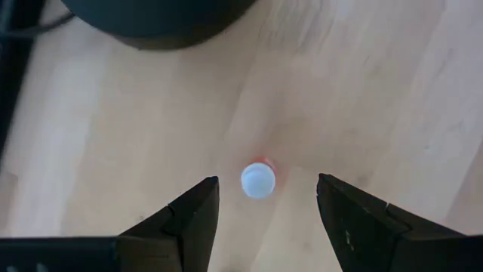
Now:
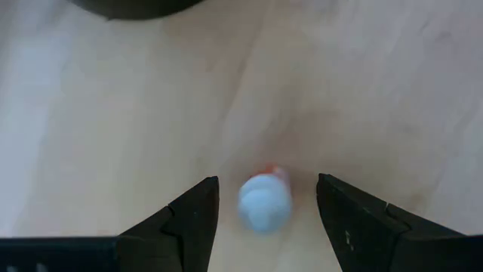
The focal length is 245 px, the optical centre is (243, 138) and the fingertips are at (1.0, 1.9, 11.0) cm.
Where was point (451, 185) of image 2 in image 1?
[384, 171]
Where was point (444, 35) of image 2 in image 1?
[379, 66]
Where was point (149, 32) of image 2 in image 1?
[170, 61]
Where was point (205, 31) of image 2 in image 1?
[213, 60]
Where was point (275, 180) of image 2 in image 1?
[265, 167]
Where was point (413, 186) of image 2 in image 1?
[359, 171]
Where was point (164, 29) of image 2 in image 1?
[182, 59]
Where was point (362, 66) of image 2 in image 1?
[326, 87]
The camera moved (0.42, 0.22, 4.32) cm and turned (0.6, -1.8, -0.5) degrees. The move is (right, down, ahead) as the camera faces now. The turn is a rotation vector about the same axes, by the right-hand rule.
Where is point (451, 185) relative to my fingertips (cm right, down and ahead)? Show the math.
Same point in image 1: (384, 171)
Lens distortion: small
Without the rotation = (384, 171) rotated by (-0.6, 1.8, 0.5) degrees = (394, 176)
Shift in x = 394 - 451 = -57 px
Pixels from centre = 394 - 243 = 151 px
Depth = (focal length * move right - pixels from centre * move ahead) / shift = (245 * 0.42 - 151 * 4.32) / (-57) = (102.9 - 652.32) / (-57) = -549.42 / (-57) = 9.6 cm
Right of the camera = (x - centre x) * depth / focal length = (451 - 243) * 9.6 / 245 = 8.2 cm
Down from the camera = (y - centre y) * depth / focal length = (185 - 138) * 9.6 / 245 = 1.8 cm
Offset = (right, down, depth) - fingertips = (8.2, 1.8, 9.6) - (1.0, 1.9, 11.0) = (7.2, -0.1, -1.4) cm
Is that point where the fingertips would close? no
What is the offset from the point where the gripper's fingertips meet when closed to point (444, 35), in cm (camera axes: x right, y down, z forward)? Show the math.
Same point in image 1: (379, 66)
Lens distortion: small
Without the rotation = (379, 66) rotated by (-0.6, 1.8, 0.5) degrees = (389, 69)
Shift in x = 389 - 444 = -55 px
Pixels from centre = 389 - 243 = 146 px
Depth = (focal length * move right - pixels from centre * move ahead) / shift = (245 * 0.42 - 146 * 4.32) / (-55) = (102.9 - 630.72) / (-55) = -527.82 / (-55) = 9.6 cm
Right of the camera = (x - centre x) * depth / focal length = (444 - 243) * 9.6 / 245 = 7.9 cm
Down from the camera = (y - centre y) * depth / focal length = (35 - 138) * 9.6 / 245 = -4.0 cm
Offset = (right, down, depth) - fingertips = (7.9, -4.0, 9.6) - (1.0, 1.9, 11.0) = (6.9, -5.9, -1.4) cm
Is that point where the fingertips would close? no
